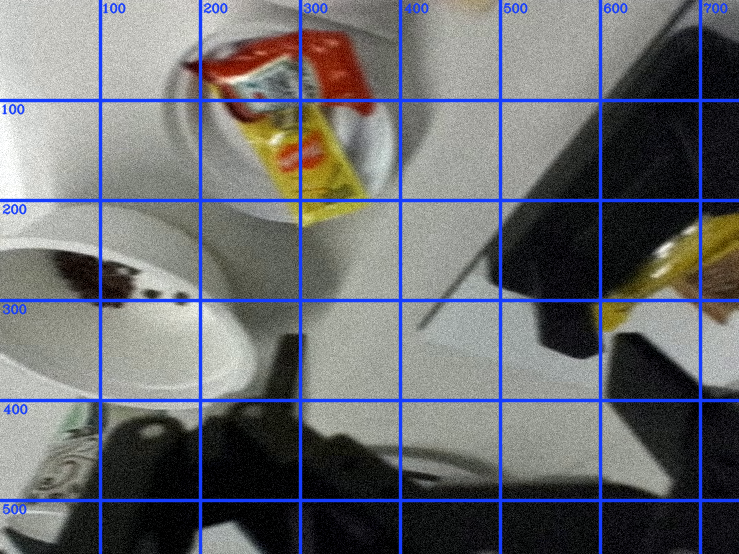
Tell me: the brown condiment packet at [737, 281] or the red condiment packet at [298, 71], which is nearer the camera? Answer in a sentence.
The closer one is the red condiment packet.
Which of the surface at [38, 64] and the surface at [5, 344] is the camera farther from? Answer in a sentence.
The surface at [5, 344] is further away.
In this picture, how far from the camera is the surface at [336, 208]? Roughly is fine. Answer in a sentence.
It's about 10 in away.
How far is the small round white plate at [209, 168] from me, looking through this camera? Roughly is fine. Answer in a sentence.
The small round white plate at [209, 168] sits about 10 in away.
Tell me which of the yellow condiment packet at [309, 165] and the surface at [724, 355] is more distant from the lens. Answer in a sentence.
The surface at [724, 355] is the farther one.
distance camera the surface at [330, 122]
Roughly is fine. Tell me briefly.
Estimated at 9 in.
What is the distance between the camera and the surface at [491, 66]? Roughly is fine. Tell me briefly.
9 in, roughly.
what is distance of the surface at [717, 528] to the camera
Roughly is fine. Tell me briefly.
Maybe 3 in.
